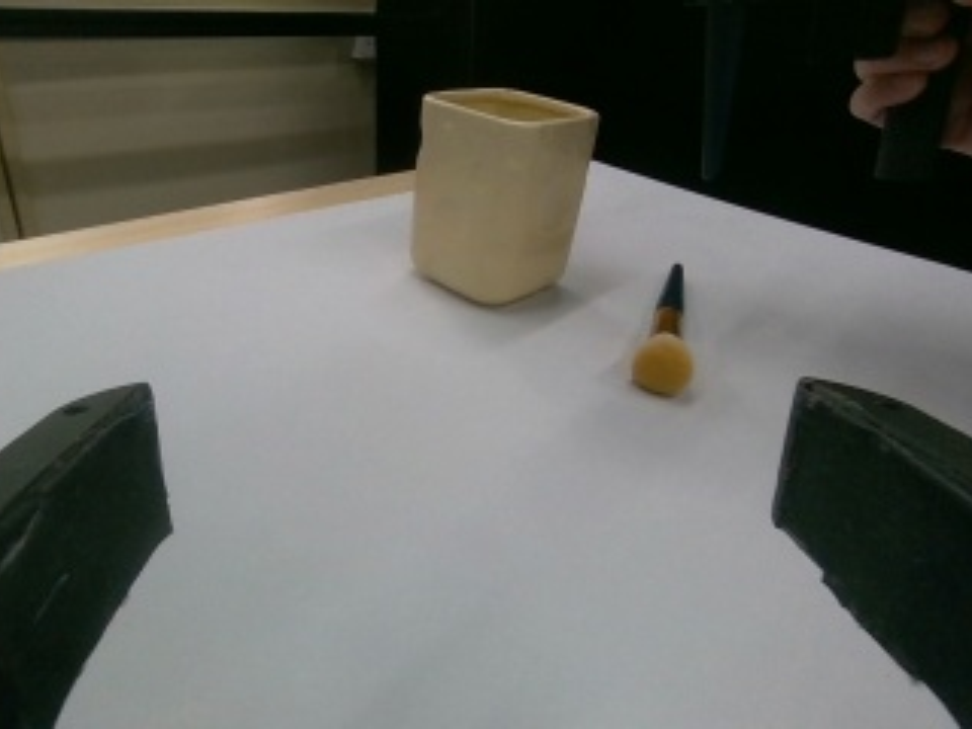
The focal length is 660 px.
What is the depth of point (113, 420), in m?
0.08
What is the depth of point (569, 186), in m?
0.38
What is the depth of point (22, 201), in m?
1.35
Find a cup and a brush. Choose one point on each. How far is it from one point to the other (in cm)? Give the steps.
Cup: at (508, 141), depth ≈ 33.8 cm
Brush: at (660, 362), depth ≈ 31.9 cm
Offset across the image ≈ 13.4 cm
Depth offset = 33.8 - 31.9 = 1.9 cm
Straight-line distance = sqrt(offset across the image^2 + depth offset^2) = sqrt(13.4^2 + 1.9^2) = 13.5 cm
